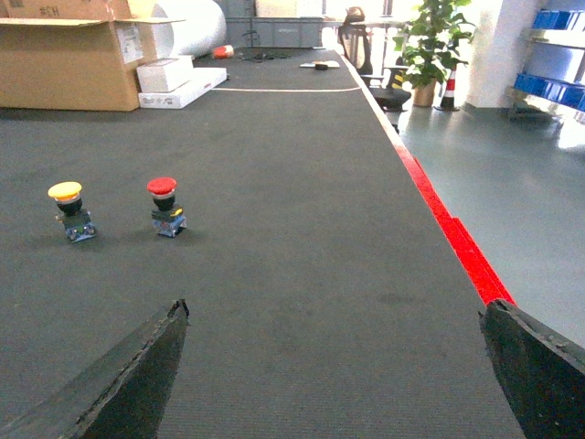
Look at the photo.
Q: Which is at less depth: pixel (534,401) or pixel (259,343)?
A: pixel (534,401)
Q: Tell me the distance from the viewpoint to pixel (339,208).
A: 61.9 centimeters
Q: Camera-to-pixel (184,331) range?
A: 10.0 centimeters
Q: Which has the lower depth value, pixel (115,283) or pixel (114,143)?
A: pixel (115,283)
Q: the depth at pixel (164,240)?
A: 52.1 centimeters
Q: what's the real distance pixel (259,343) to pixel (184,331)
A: 28.1 centimeters
